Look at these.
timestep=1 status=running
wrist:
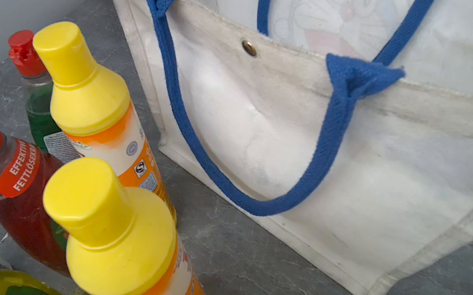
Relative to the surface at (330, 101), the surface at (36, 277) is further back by 16.0 cm.
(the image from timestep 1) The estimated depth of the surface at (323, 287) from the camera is 30.9 cm.
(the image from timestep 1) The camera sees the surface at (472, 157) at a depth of 15.7 cm.
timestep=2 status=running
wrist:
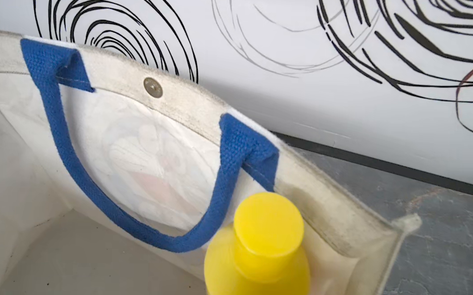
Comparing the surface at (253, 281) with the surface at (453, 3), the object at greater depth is the surface at (453, 3).
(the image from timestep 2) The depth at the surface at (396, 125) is 44.5 cm.
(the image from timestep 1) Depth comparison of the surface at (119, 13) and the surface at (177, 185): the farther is the surface at (177, 185).
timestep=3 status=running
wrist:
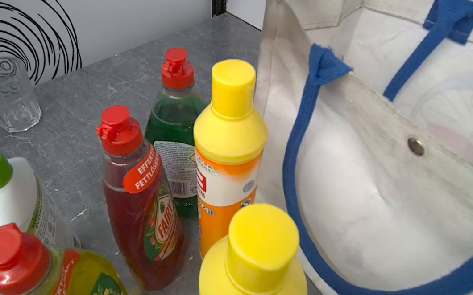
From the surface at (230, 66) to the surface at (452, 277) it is 17.7 cm.
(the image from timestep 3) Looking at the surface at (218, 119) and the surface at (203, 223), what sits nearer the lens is the surface at (218, 119).
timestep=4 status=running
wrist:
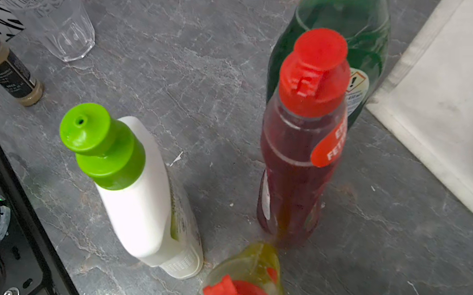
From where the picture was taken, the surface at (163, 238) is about 16.2 cm away.
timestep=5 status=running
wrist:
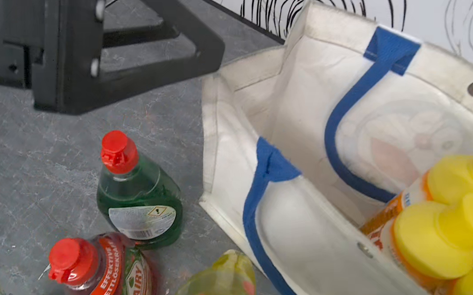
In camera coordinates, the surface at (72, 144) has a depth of 46.6 cm.
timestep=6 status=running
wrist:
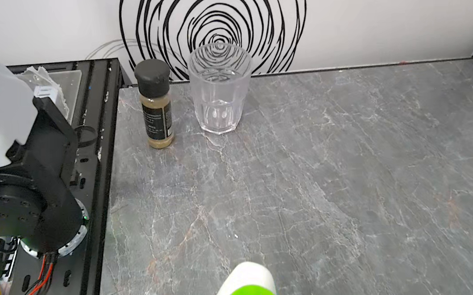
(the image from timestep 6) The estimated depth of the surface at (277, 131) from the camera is 44.4 cm.
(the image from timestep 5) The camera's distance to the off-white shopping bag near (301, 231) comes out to 27.4 cm.
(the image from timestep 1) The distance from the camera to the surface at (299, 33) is 35.4 cm.
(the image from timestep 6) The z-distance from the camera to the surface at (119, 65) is 53.4 cm.
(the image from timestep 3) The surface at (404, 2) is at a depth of 31.7 cm.
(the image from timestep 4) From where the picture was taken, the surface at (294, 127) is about 14.7 cm away.
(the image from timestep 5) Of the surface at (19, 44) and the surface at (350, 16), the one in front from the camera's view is the surface at (19, 44).
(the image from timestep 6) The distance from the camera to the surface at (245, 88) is 40.7 cm.
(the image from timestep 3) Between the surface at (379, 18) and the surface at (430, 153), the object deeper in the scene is the surface at (379, 18).
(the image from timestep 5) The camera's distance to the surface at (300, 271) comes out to 30.9 cm.
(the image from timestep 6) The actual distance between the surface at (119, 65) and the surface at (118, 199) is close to 27.6 cm.
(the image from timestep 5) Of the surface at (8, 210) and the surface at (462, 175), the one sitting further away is the surface at (8, 210).
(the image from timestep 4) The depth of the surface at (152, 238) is 15.8 cm.
